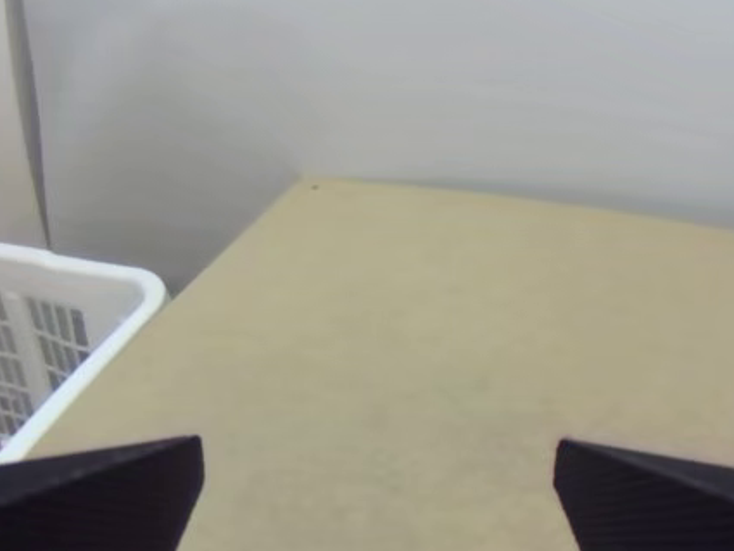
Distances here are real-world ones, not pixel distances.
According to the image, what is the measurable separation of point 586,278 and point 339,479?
25.6 cm

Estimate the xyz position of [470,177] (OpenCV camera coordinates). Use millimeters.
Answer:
(103, -99, 585)

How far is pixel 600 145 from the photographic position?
540 millimetres

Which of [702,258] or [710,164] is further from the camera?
[710,164]

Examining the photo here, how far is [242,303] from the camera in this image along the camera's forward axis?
0.41 meters

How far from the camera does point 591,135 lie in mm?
538

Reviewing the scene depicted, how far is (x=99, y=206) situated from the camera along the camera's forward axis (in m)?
0.71

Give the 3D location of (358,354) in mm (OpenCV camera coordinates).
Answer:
(-5, 47, 351)

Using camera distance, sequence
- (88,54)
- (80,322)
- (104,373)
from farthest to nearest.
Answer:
1. (88,54)
2. (80,322)
3. (104,373)

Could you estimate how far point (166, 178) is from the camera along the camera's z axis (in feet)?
2.18

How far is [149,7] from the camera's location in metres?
0.57

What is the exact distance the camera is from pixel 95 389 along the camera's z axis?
32.3cm

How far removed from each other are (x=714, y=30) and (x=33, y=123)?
0.81 metres

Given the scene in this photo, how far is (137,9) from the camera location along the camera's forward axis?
1.886 feet

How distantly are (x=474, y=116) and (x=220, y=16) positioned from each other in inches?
10.95

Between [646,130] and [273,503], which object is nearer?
[273,503]

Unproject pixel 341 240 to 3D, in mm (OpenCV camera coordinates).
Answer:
(-21, -28, 487)

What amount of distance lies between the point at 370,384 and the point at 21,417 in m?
0.47

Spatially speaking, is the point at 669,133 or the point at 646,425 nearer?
the point at 646,425

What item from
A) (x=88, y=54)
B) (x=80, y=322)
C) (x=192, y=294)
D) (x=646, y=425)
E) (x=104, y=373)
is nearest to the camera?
(x=646, y=425)

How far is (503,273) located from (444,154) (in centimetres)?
18.9

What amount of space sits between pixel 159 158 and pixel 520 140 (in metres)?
0.40

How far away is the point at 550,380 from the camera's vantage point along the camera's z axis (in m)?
0.33
